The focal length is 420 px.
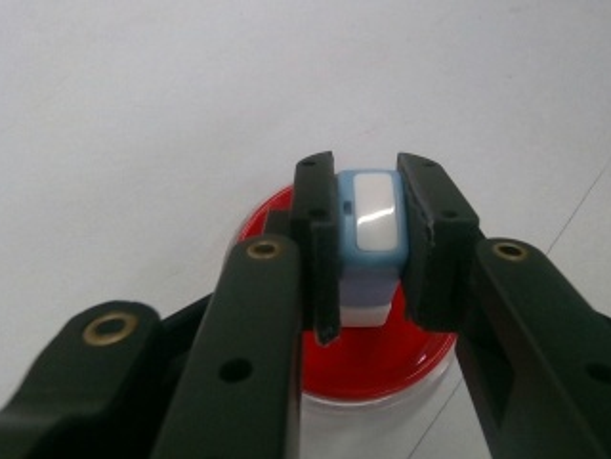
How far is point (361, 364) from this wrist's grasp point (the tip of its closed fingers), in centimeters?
4.5

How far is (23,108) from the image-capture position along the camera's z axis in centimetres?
17.5

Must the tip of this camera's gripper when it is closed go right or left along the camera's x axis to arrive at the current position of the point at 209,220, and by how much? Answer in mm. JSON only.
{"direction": "left", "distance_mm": 47}

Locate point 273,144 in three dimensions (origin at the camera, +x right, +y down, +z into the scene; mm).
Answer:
(-13, -35, 171)

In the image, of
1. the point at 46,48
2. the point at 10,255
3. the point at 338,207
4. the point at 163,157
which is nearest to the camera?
the point at 338,207

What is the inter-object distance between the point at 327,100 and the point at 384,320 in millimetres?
106

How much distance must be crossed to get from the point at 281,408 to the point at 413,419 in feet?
0.301

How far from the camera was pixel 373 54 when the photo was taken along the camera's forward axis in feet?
0.654

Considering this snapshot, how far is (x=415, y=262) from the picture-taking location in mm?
85

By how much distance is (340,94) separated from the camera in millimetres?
186

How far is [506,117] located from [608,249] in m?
0.072

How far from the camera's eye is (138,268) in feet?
0.473

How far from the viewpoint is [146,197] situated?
157 millimetres

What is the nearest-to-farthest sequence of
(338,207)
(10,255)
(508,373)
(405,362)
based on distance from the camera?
(508,373), (338,207), (405,362), (10,255)

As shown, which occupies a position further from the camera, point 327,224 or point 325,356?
point 325,356

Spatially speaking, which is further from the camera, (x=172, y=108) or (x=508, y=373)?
(x=172, y=108)

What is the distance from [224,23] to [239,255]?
16.9 cm

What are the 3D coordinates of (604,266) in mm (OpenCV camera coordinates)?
(114, 14, 149)

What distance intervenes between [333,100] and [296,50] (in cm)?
3.5

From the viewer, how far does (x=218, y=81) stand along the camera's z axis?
18.7 cm

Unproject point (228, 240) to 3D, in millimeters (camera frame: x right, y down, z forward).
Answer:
(-27, 4, 150)

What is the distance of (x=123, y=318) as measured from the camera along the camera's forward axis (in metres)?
0.064

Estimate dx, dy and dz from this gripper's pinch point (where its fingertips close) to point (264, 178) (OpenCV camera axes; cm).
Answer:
(-2.8, -1.5, 5.6)

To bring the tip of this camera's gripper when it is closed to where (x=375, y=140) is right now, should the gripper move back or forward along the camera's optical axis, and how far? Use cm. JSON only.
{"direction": "forward", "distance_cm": 6.7}

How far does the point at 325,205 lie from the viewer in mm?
85

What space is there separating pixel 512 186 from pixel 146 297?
145 millimetres

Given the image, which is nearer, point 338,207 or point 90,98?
point 338,207
